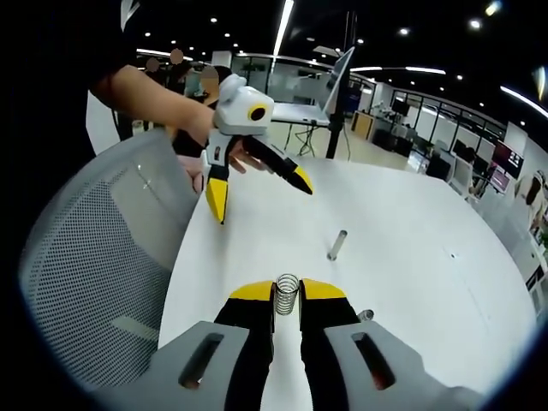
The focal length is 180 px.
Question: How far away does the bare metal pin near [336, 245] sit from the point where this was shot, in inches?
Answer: Estimated at 10.1 inches.

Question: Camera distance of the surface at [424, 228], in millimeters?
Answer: About 371 millimeters from the camera.

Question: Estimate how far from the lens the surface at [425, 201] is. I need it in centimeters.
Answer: The depth is 49.8 centimeters.

